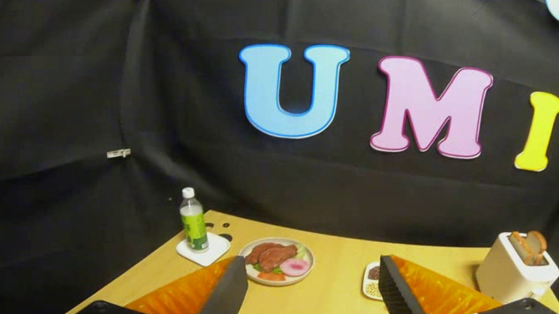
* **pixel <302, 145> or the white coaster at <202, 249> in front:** the white coaster at <202, 249>
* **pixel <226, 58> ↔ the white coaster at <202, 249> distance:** 68.7 cm
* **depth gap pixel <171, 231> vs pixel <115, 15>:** 30.1 cm
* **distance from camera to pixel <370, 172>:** 80.4 cm
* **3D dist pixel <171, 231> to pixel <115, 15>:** 107.1 cm
